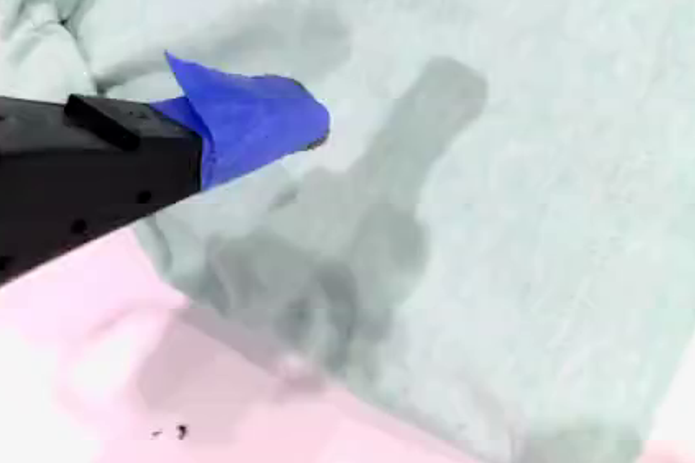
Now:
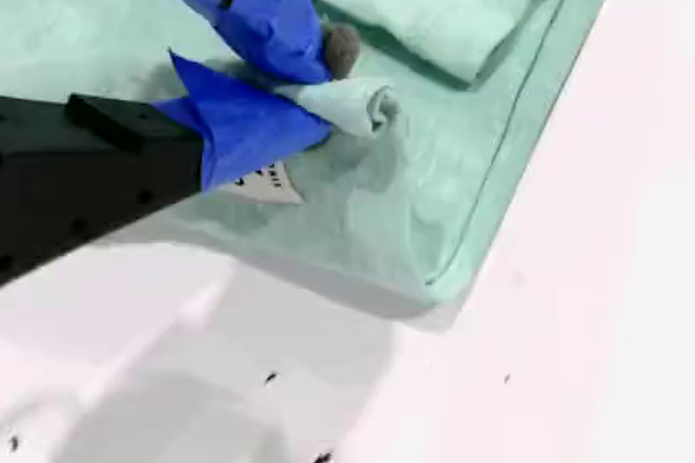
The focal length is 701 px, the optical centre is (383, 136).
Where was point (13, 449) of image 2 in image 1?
[177, 441]
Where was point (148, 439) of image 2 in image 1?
out of view
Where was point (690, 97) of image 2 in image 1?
out of view
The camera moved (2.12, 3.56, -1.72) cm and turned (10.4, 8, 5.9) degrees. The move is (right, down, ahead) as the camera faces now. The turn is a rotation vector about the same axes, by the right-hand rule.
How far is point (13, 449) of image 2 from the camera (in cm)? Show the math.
Same point in image 1: (177, 441)
Lens distortion: too large to triangulate
Depth ≈ 15.7 cm
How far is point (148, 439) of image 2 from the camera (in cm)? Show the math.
Same point in image 1: out of view, so can't triangulate
Depth ≈ 14.6 cm
